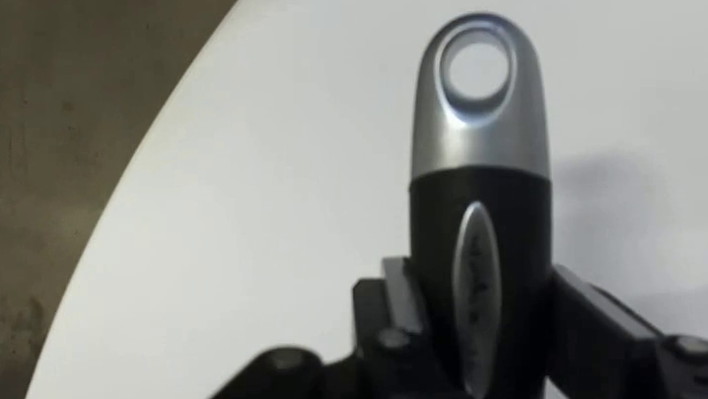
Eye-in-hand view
Q: how far away is pixel (38, 292) from the camera in this shot
1: 92 inches
2: 64 inches
A: 2
Q: Need the farther of pixel (594, 272) and pixel (460, 295) from the camera.
1: pixel (460, 295)
2: pixel (594, 272)
A: 2
Q: What's the z-distance of pixel (91, 299) from the camera?
1: 12 inches
2: 4 inches
3: 7 inches
A: 1
